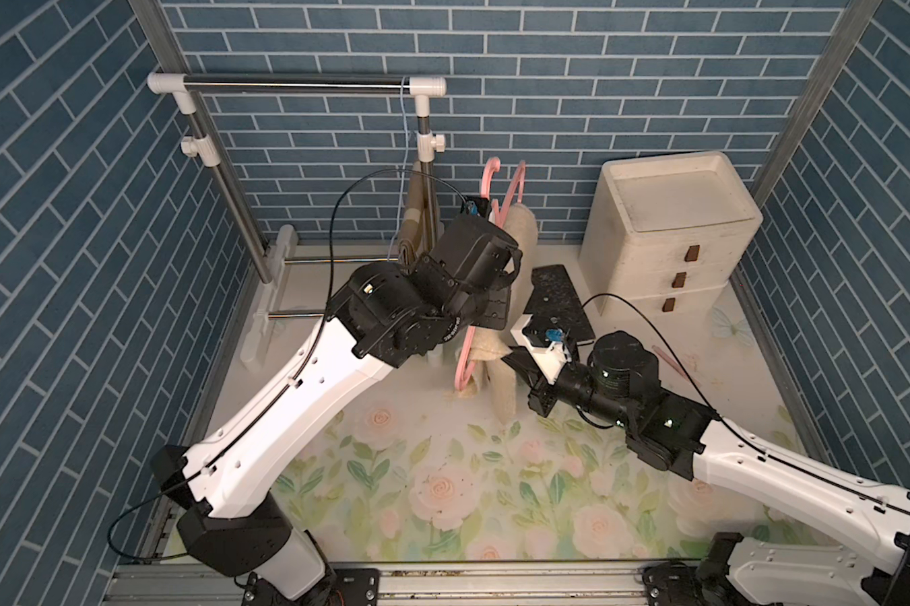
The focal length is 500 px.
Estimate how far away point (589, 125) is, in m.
1.018
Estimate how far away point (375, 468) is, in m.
0.878
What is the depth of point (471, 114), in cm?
100.1
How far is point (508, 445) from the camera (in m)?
0.909
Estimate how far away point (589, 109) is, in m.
0.993
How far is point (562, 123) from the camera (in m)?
1.018
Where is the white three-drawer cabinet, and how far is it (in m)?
(664, 236), 0.909 m
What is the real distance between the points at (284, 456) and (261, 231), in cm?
94.3
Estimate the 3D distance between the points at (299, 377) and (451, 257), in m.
0.163
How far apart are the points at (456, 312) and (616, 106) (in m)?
0.714
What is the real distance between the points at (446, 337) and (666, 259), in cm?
62.8
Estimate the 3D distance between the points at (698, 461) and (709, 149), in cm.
75.2
